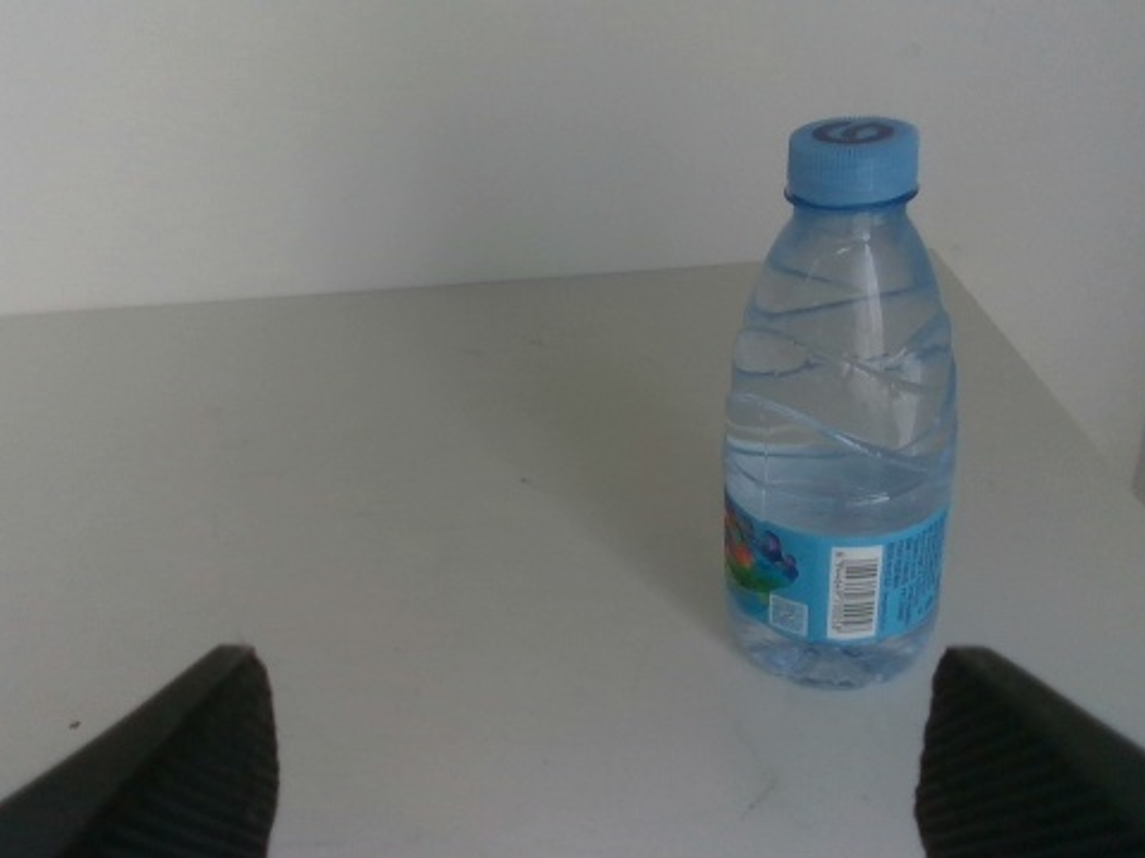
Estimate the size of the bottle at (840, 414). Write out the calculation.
True span ~ 17.0 cm
Edge pixels: (840, 120), (840, 687)
Apparent span = 687 - 120 = 567 px
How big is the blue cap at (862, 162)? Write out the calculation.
True span ~ 3.0 cm
Edge pixels: (790, 162), (916, 162)
Apparent span = 916 - 790 = 126 px
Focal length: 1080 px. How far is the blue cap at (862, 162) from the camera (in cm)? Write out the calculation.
Depth = focal length * true span / apparent span = 1080 * 3.0 / 126 = 25.7 cm
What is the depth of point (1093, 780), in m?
0.086
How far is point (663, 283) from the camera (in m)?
0.623
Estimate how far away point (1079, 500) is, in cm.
42.1
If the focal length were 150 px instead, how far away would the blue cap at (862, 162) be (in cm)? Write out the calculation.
Depth = focal length * true span / apparent span = 150 * 3.0 / 126 = 3.6 cm
